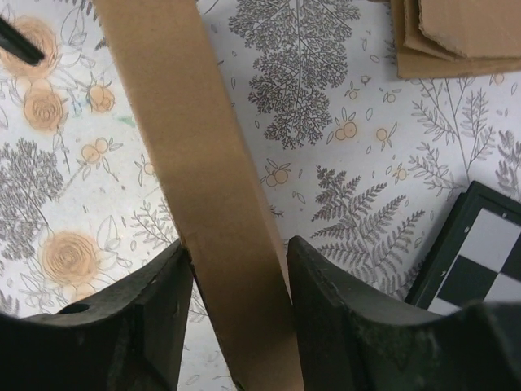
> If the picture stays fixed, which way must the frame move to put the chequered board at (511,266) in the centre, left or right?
right
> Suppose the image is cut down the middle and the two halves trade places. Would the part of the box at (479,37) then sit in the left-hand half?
yes
